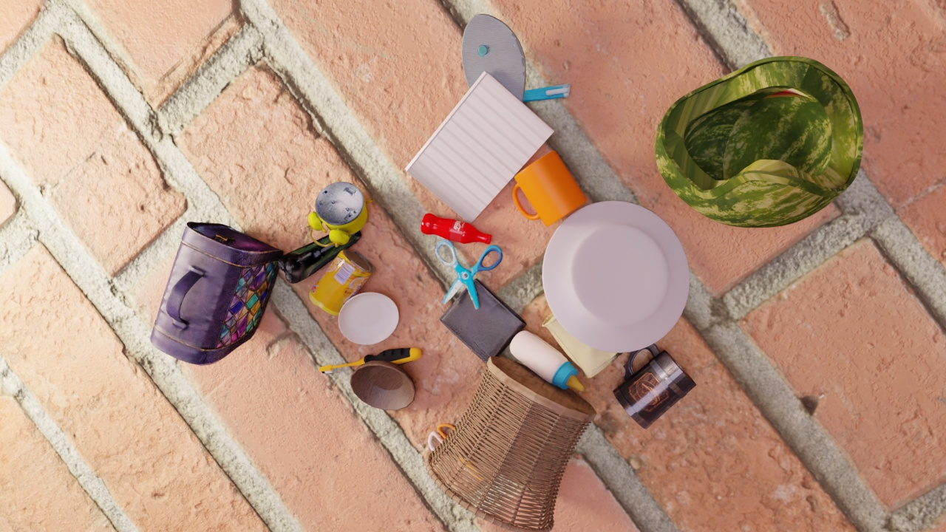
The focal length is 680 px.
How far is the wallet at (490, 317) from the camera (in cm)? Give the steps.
Edges: (455, 299), (508, 346)
Physical span across the line of sight: about 12.0 cm
Apparent span = sqrt((508 - 455)^2 + (346 - 299)^2) = 71 px
Distance from the camera = focal length * physical span / apparent span = 680 * 12.0 / 71 = 114.9 cm
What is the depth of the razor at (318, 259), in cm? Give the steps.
Edges: (282, 272), (361, 232)
Physical span across the line of sight: about 15.2 cm
Apparent span = sqrt((361 - 282)^2 + (272 - 232)^2) = 89 px
Distance from the camera = focal length * physical span / apparent span = 680 * 15.2 / 89 = 116.1 cm
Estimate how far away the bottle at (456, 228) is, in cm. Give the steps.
Edges: (421, 222), (491, 239)
Physical span across the line of sight: about 12.2 cm
Apparent span = sqrt((491 - 421)^2 + (239 - 222)^2) = 72 px
Distance from the camera = focal length * physical span / apparent span = 680 * 12.2 / 72 = 115.2 cm
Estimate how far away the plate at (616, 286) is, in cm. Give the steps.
Edges: (616, 200), (616, 353)
Physical span across the line of sight: about 24.0 cm
Apparent span = 353 - 200 = 153 px
Distance from the camera = focal length * physical span / apparent span = 680 * 24.0 / 153 = 106.7 cm
